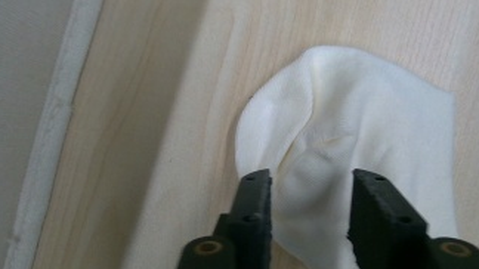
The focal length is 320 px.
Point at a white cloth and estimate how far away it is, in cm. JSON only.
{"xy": [343, 114], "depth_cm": 10.6}
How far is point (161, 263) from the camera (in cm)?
13.1
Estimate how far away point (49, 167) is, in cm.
12.1
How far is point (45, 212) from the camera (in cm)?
12.5
